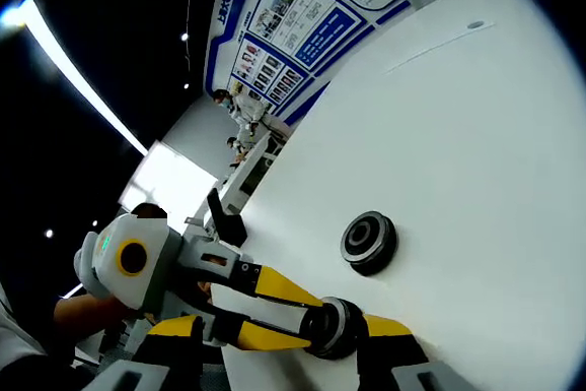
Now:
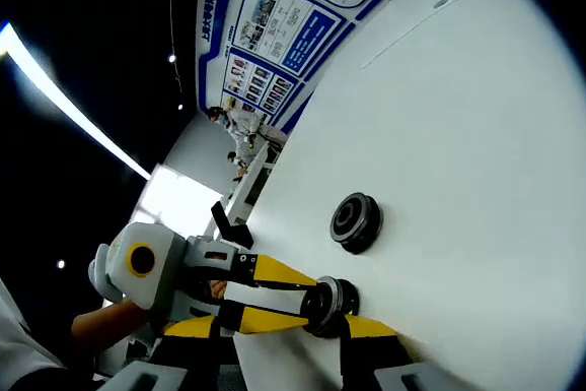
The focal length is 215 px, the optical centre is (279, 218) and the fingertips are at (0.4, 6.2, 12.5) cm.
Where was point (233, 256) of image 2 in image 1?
[234, 263]
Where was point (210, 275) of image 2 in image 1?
[205, 278]
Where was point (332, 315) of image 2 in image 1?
[337, 339]
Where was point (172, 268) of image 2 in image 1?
[165, 267]
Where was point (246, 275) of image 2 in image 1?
[247, 286]
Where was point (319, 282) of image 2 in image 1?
[325, 303]
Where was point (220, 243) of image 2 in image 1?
[220, 245]
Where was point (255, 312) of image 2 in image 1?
[255, 328]
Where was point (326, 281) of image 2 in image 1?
[333, 303]
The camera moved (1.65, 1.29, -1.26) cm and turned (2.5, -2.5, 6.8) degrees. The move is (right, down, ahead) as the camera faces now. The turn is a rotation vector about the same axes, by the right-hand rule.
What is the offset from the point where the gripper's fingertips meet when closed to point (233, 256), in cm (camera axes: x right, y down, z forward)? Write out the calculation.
Same point in image 1: (234, 263)
Lens distortion: small
Without the rotation = (234, 263) rotated by (-2.5, 2.5, -6.8) degrees = (249, 277)
Parallax in y = 277 - 256 = 21 px
Pixels from centre = 277 - 218 = 59 px
Depth = (focal length * move down - pixels from centre * move ahead) / parallax = (215 * 1.29 - 59 * (-1.26)) / 21 = (277.35 - (-74.34)) / 21 = 351.69 / 21 = 16.7 cm
Right of the camera = (x - centre x) * depth / focal length = (233 - 279) * 16.7 / 215 = -3.6 cm
Down from the camera = (y - centre y) * depth / focal length = (256 - 218) * 16.7 / 215 = 3.0 cm
From the fingertips = (right, down, depth) - fingertips = (-3.6, 3.0, 16.7) - (0.4, 6.2, 12.5) = (-4.0, -3.2, 4.2) cm
Between the fingers? no
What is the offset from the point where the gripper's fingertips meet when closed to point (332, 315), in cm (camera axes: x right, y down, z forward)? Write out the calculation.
Same point in image 1: (337, 339)
Lens distortion: too large to triangulate
Depth ≈ 11.6 cm
Right of the camera ≈ 3.1 cm
Down from the camera ≈ 5.8 cm
From the fingertips = (right, down, depth) - fingertips = (3.1, 5.8, 11.6) - (0.4, 6.2, 12.5) = (2.7, -0.4, -0.9) cm
Between the fingers? maybe
